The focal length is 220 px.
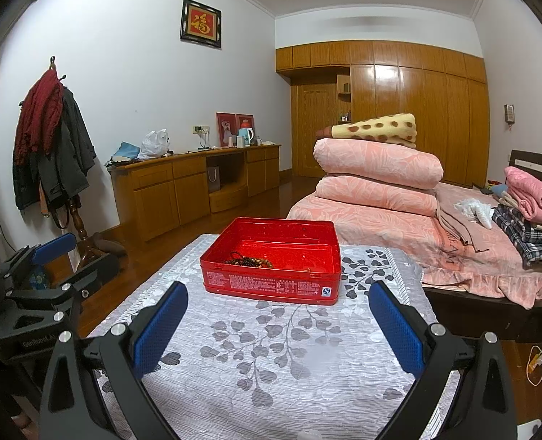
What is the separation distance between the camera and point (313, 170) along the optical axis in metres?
4.030

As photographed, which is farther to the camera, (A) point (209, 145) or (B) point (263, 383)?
(A) point (209, 145)

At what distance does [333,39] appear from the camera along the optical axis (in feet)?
8.466

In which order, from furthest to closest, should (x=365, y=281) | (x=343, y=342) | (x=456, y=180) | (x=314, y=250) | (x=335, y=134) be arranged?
(x=456, y=180) > (x=335, y=134) > (x=314, y=250) > (x=365, y=281) > (x=343, y=342)

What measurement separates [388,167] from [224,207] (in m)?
1.647

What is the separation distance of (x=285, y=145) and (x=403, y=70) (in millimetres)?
2515

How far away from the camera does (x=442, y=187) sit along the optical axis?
4.637 ft

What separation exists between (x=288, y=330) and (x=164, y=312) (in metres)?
0.263

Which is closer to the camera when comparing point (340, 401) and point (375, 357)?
point (340, 401)

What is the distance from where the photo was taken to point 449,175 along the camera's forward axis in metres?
2.422

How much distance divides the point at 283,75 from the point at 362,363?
169.63 inches

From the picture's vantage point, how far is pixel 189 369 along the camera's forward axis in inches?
8.98

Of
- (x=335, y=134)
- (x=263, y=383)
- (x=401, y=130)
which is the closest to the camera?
(x=263, y=383)

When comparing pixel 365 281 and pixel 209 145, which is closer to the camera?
pixel 365 281

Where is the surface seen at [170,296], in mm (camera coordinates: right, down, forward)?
(-47, 36, 92)

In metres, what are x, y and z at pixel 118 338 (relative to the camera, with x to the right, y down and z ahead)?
(-0.056, 0.043, 0.058)

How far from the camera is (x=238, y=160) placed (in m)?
2.416

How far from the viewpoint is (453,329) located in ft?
2.057

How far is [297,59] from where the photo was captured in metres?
3.013

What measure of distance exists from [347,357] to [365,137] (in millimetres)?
977

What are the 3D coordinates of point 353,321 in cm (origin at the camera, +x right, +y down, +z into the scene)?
(12.9, 16.0, 30.7)

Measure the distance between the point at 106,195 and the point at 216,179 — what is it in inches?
42.61

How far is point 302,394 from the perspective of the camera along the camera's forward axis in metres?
0.199
